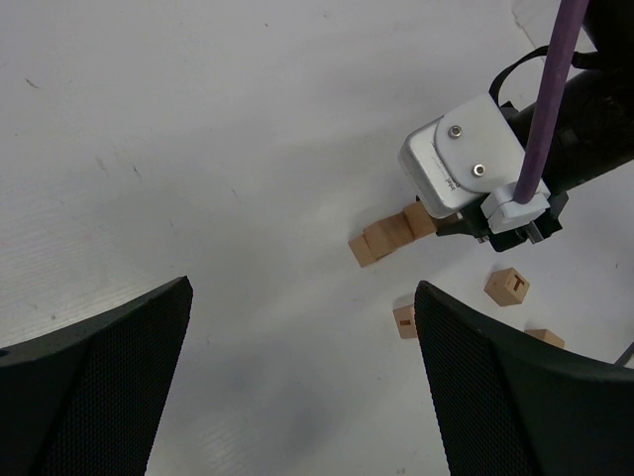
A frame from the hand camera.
Which way, right or left, should the view swing so the shot moves off the plain cube at (360, 247) and onto the wood block at (507, 287)?
=> Right.
Which is nearer the right edge of the frame, the plain cube at (360, 247) or the wood block at (507, 287)?
=> The wood block.
